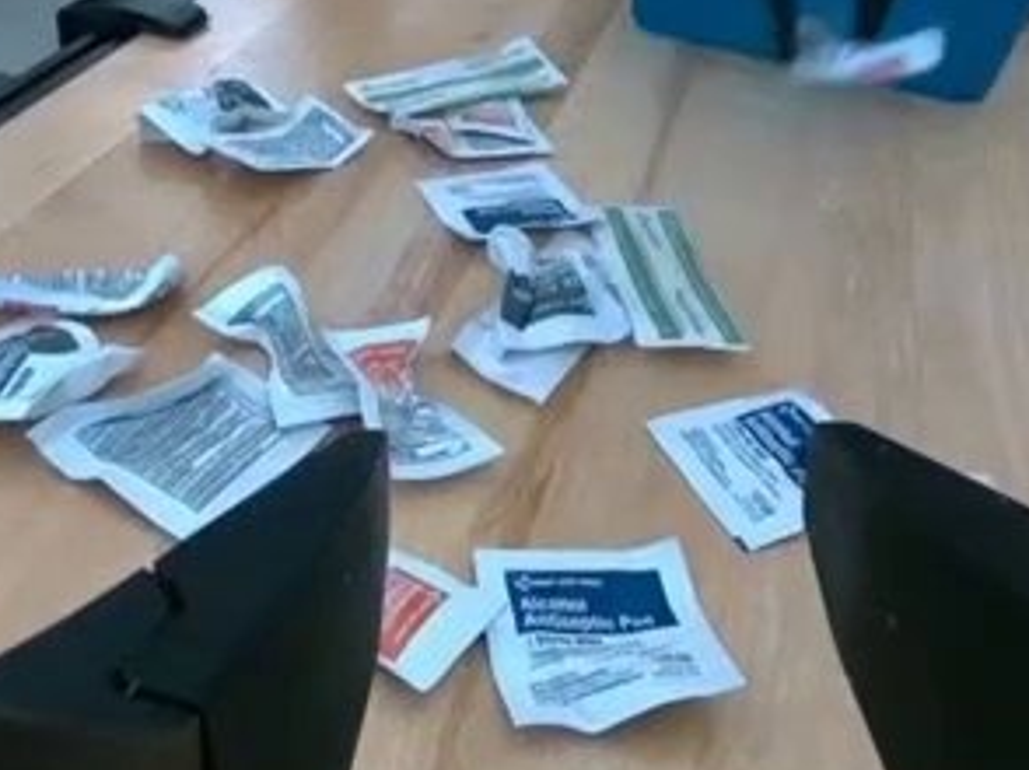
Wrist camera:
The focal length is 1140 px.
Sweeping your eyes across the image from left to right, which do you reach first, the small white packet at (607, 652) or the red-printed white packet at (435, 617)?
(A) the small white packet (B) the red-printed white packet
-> (B) the red-printed white packet
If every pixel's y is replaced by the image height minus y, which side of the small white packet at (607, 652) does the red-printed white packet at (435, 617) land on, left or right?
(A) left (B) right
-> (A) left
